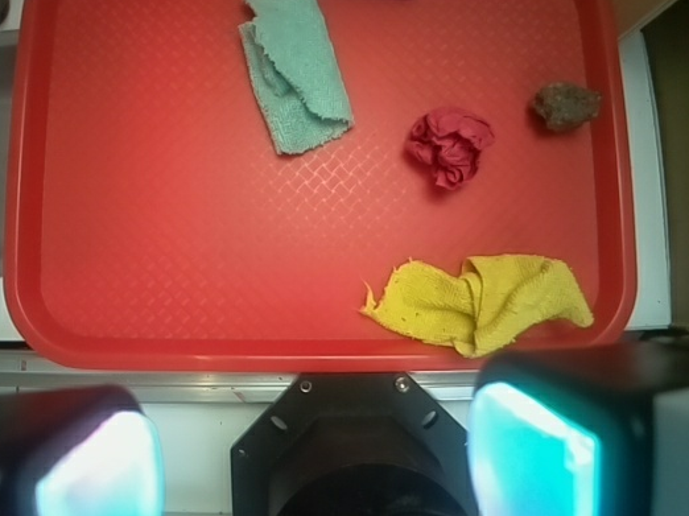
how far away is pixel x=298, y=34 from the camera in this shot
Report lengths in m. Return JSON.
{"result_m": 0.278}
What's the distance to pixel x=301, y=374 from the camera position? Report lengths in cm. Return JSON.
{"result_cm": 26.9}
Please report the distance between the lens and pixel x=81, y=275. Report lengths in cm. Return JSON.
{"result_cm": 27.6}
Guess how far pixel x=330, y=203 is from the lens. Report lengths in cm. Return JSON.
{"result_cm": 28.8}
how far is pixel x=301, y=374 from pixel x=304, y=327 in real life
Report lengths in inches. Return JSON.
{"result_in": 1.2}
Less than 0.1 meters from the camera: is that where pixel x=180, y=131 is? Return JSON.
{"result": false}
